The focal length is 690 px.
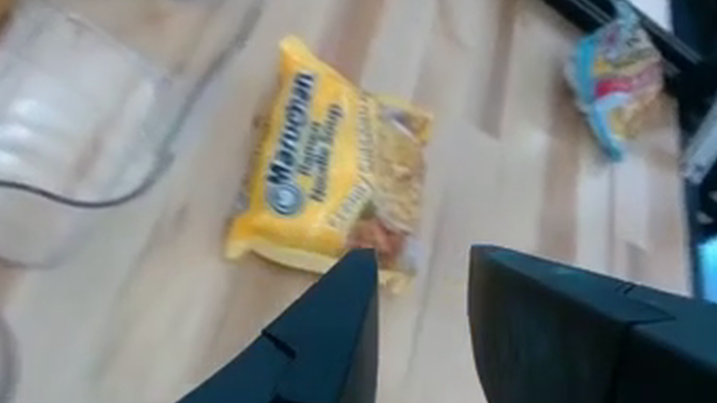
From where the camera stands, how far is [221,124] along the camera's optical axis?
429mm

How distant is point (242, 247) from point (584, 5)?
49.9 centimetres

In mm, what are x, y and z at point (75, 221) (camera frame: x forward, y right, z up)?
(355, -146, -10)

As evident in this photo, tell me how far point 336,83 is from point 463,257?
155 mm

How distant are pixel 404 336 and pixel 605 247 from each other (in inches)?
9.48

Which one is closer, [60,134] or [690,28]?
[60,134]

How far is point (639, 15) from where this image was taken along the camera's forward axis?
2.516 feet

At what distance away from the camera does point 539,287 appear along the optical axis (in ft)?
0.27

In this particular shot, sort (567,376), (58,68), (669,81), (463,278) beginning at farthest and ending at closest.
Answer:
(669,81) → (463,278) → (58,68) → (567,376)

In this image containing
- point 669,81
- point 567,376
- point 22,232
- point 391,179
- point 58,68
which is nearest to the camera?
point 567,376

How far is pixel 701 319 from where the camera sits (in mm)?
65

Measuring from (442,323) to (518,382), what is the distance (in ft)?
1.26

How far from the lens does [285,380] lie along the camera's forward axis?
65mm

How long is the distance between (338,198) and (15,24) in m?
0.21

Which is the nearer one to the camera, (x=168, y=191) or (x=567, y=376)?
(x=567, y=376)

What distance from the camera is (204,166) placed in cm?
41.1

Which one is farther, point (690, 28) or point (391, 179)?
point (690, 28)

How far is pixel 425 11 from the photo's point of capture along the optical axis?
0.59 m

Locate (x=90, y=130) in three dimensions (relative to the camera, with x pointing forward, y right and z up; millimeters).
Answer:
(379, -149, 40)

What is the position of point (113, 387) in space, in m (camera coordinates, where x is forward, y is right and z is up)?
(0.334, -0.118, -0.089)

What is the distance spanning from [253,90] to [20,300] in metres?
0.20

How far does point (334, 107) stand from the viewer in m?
0.44

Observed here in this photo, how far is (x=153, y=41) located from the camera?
1.401 feet
